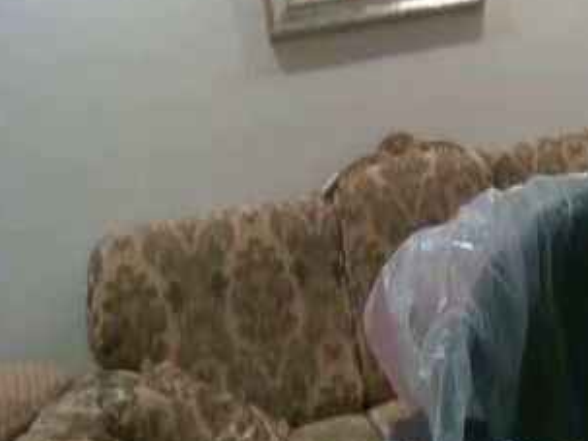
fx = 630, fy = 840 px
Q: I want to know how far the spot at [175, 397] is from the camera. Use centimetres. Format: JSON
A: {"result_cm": 151.4}
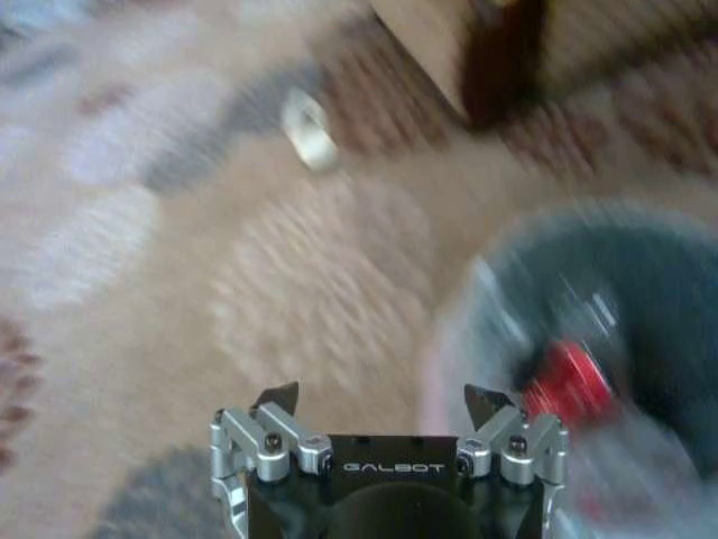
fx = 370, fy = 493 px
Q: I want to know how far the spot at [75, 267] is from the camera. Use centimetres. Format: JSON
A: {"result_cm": 85.2}
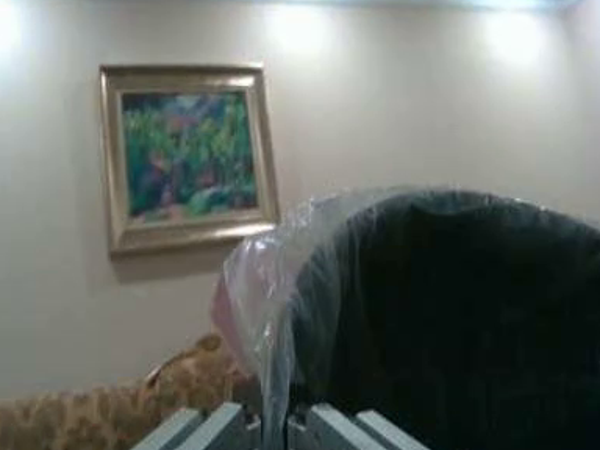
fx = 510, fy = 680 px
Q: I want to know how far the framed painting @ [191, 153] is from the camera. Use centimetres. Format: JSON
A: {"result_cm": 229.5}
